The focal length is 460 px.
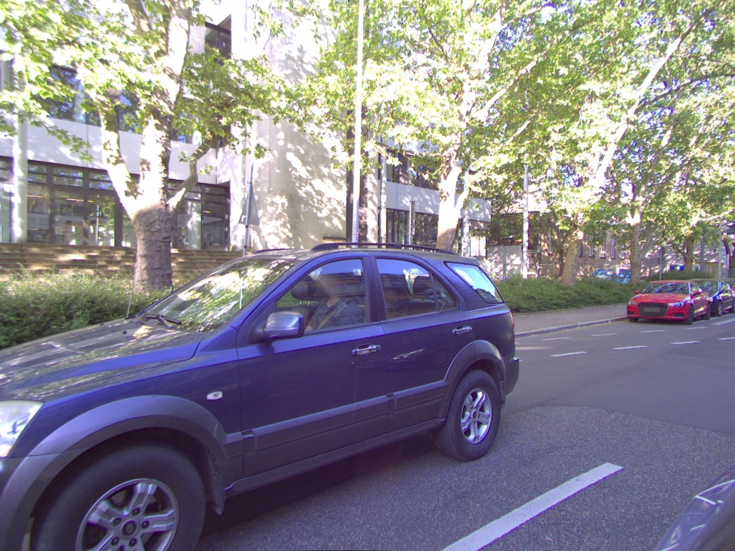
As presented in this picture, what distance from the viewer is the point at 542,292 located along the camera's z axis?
17.8 metres

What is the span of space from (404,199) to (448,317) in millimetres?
27704

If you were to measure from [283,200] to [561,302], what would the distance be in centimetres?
1180

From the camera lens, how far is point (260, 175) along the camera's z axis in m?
18.9

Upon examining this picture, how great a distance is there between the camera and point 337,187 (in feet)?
67.7

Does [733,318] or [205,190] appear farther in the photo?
[205,190]

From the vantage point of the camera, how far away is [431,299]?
391 centimetres

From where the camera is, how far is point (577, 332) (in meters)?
12.7

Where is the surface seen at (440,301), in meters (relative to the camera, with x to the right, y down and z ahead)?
(0.62, 0.21, 3.93)

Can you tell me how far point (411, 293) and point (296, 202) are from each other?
51.8ft

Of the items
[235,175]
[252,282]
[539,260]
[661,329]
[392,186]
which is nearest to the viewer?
[252,282]

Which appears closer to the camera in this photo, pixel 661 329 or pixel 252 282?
pixel 252 282

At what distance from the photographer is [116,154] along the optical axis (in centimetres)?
856

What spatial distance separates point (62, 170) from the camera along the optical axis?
2140 centimetres

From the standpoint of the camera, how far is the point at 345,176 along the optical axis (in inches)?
825

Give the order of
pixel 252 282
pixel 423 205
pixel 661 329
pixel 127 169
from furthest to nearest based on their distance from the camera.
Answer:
pixel 423 205 → pixel 661 329 → pixel 127 169 → pixel 252 282

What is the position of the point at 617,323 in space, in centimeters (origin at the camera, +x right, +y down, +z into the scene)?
(797, 147, 1507)

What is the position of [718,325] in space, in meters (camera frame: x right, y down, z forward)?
(10.50, 1.43, 14.28)

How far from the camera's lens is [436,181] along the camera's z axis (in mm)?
13878

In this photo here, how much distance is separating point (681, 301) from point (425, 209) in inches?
742

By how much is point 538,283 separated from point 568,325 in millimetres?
5361

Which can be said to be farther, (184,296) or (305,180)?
(305,180)

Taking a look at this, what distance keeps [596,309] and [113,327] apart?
18.9 m
